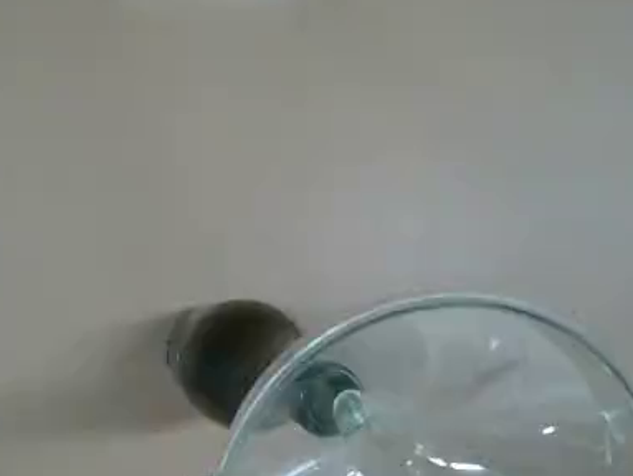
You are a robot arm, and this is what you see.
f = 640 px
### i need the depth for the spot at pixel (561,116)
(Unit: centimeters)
64.6 centimeters.

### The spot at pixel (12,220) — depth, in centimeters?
49.0 centimeters.

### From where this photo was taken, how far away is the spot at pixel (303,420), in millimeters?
169 millimeters.

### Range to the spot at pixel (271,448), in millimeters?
162 millimeters.

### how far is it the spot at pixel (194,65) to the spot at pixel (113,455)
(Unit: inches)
13.0 inches.

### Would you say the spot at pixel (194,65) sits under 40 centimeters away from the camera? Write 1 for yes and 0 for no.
0

